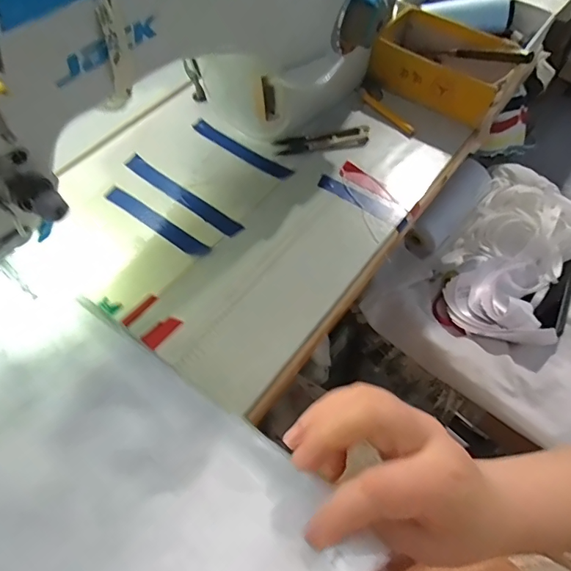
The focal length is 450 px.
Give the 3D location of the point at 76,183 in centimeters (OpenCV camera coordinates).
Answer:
(-20.2, -9.9, 43.8)

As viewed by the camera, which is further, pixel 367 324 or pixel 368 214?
pixel 367 324

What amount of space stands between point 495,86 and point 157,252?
36.9 cm

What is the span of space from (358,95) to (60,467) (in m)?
0.46

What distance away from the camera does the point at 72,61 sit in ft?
0.83

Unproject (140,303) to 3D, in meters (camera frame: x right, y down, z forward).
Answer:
(-0.120, 0.015, 0.375)

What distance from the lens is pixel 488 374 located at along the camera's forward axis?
1.871ft

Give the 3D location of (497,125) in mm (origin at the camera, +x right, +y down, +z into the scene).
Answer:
(489, -368, 1042)

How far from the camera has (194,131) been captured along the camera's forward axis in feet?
1.59

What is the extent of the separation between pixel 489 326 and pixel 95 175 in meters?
0.53

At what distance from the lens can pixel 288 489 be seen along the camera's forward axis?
23.8 centimetres

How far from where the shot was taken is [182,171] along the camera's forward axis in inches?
17.93

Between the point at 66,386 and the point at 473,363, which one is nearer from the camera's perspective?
the point at 66,386

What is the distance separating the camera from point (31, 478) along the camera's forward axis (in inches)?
11.54

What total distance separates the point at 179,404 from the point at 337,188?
0.26 m

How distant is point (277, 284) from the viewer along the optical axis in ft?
1.30

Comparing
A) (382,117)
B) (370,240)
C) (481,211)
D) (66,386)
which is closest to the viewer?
(66,386)

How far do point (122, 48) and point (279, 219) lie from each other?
193 mm

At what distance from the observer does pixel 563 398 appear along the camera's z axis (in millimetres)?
561

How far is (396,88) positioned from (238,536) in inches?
18.70

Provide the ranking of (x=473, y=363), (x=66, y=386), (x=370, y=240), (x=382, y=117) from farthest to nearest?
(x=473, y=363)
(x=382, y=117)
(x=370, y=240)
(x=66, y=386)

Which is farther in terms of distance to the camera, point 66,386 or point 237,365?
point 237,365

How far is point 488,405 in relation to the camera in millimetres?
566
